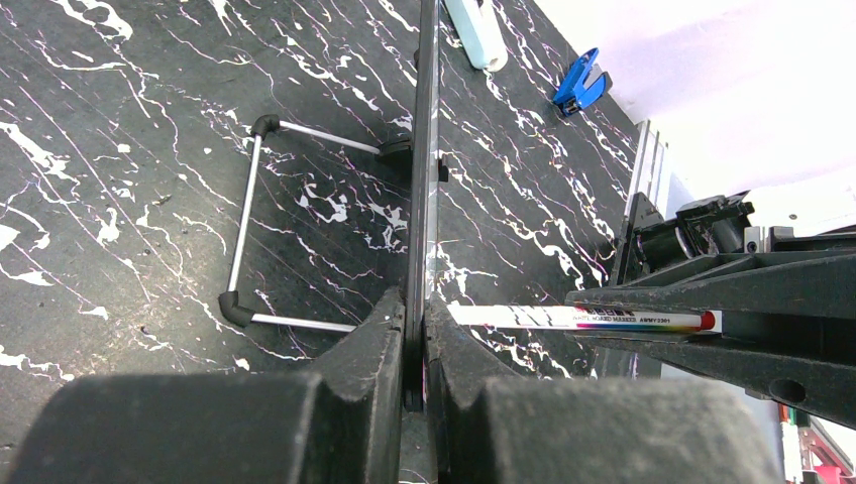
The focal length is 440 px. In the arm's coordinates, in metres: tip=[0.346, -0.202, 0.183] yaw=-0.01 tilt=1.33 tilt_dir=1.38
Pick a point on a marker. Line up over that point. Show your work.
Marker: at (568, 318)
Spot straight below the gripper: (258, 357)
Gap right in the picture ≈ 0.081 m
Gap up in the picture ≈ 0.003 m
Picture right, in the arm's axes = (cos(yaw), sin(yaw)) = (cos(-0.01), sin(-0.01)) = (1.000, -0.010)
Picture up, in the arm's axes = (-sin(yaw), cos(yaw)) = (0.010, 1.000)
Move = gap right * picture right + gap up * picture up = 0.081 * (1.000, -0.010) + 0.003 * (0.010, 1.000) = (0.081, 0.002) m
New position = tip + move = (0.346, -0.202) + (0.081, 0.002) = (0.427, -0.200) m
Length of the move = sqrt(0.081^2 + 0.002^2) = 0.081 m
Lined up before moving (within 0.02 m)? 0.081 >= 0.02, so no
